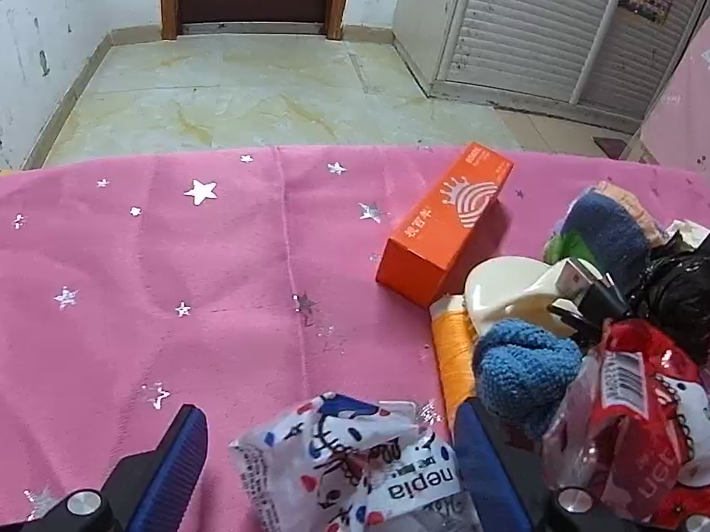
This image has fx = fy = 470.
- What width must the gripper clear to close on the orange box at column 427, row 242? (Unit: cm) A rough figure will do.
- 2 cm
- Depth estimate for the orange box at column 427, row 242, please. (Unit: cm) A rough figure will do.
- 16 cm
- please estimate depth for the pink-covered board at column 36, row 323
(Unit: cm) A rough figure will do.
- 15 cm
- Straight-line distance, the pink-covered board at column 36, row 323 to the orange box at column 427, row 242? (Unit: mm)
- 146 mm
